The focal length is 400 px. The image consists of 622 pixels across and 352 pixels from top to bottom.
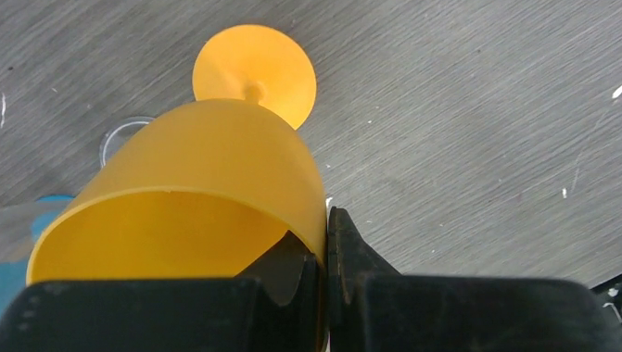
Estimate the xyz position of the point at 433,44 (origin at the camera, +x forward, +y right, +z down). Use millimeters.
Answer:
(267, 84, -91)

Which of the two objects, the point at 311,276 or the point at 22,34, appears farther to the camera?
the point at 22,34

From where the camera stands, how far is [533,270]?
12.85 inches

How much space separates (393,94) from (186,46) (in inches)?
5.75

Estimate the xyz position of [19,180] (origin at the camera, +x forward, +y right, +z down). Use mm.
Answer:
(310, -220, 3)

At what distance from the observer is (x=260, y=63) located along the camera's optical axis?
0.776 feet

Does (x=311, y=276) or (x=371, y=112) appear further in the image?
(x=371, y=112)

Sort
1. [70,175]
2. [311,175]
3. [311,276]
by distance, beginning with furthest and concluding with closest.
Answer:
1. [70,175]
2. [311,175]
3. [311,276]

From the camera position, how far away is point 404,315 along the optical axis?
0.105 feet

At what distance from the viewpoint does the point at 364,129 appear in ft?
0.949

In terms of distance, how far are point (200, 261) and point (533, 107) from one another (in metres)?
0.254

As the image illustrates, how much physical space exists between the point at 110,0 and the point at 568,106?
0.326 meters

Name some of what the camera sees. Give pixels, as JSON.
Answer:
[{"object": "orange wine glass", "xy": [206, 172]}]

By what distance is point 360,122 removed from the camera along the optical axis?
0.944 ft

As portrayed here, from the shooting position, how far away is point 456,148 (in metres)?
0.292

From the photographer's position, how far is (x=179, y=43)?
0.272 meters

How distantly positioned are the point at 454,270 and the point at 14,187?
0.352 metres

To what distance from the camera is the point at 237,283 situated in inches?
1.38
